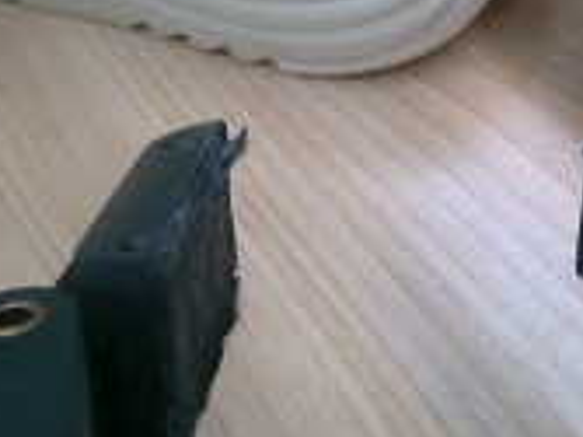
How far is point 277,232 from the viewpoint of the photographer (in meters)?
0.186

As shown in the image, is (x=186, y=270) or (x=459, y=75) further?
(x=459, y=75)

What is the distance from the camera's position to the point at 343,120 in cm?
19.5

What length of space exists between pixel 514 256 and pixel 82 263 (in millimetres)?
113

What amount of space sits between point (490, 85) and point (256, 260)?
0.239 feet

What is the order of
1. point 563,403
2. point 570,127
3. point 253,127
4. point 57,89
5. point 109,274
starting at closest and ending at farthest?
point 109,274 < point 563,403 < point 570,127 < point 253,127 < point 57,89

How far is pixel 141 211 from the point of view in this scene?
0.082 m

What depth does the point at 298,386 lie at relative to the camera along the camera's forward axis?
166mm

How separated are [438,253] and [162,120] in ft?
0.289

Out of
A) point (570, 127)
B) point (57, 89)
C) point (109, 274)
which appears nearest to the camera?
point (109, 274)

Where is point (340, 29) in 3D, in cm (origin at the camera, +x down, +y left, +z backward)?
(-4.7, -1.2, -18.5)

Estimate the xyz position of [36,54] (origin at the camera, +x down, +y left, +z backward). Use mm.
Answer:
(-52, 80, -241)

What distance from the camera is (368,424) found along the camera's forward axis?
0.158 meters

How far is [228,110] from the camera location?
8.19 inches

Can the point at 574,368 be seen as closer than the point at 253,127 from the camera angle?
Yes

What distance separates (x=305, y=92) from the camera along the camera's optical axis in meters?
0.203

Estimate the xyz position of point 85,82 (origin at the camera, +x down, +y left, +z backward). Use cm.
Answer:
(-4.1, 6.1, -22.9)

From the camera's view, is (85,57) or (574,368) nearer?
(574,368)

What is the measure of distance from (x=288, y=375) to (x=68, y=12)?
0.144m

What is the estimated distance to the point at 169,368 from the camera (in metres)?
0.077

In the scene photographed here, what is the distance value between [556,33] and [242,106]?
8.6cm

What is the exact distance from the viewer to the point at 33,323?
0.072 metres
